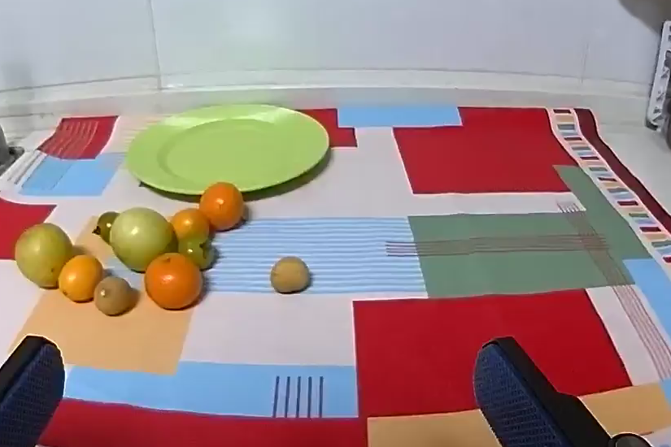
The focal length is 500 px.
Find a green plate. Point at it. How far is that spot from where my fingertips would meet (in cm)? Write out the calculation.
Where the fingertips would meet: pixel (272, 328), depth ≈ 12.9 cm
Green plate: pixel (250, 146), depth ≈ 56.7 cm
Ahead = object depth - fingertip depth = 56.7 - 12.9 = 43.8 cm
Right of the fingertips ≈ -2.2 cm
Down from the fingertips ≈ -8.6 cm
Total distance = sqrt(ahead^2 + right^2 + down^2) = sqrt(43.8^2 + (-2.2)^2 + (-8.6)^2) = 44.7 cm
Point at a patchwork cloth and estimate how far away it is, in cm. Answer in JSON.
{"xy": [254, 443], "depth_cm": 25.3}
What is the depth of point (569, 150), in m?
0.531
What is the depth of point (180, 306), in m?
0.346
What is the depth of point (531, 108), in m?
0.596
